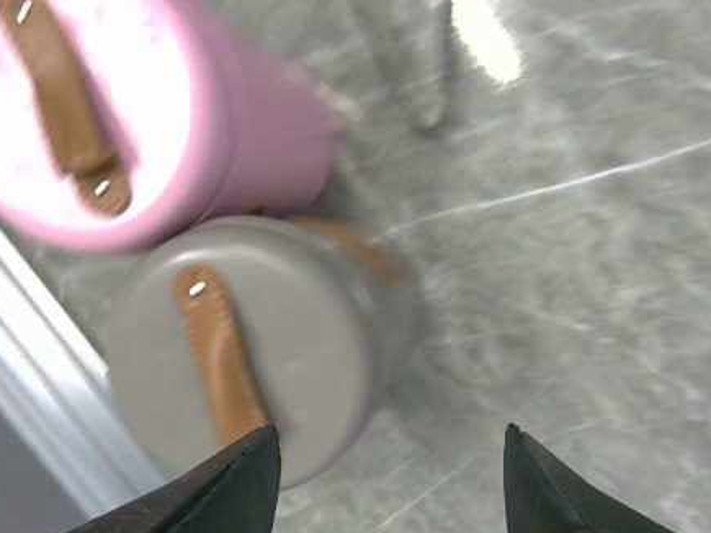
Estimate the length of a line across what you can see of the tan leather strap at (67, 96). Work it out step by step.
Actual size ≈ 1.8 cm
Edge pixels: (38, 109), (87, 89)
Size in pixels = √((87 − 38)² + (109 − 89)²) = 53 px
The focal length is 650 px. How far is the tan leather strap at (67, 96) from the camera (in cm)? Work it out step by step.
Distance from the camera = focal length × actual size / size in pixels = 650 × 1.8 / 53 = 22.1 cm
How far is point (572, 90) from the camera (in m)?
0.347
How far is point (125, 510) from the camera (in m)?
0.097
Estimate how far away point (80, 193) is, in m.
0.229
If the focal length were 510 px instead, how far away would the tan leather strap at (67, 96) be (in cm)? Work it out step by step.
Distance from the camera = focal length × actual size / size in pixels = 510 × 1.8 / 53 = 17.3 cm
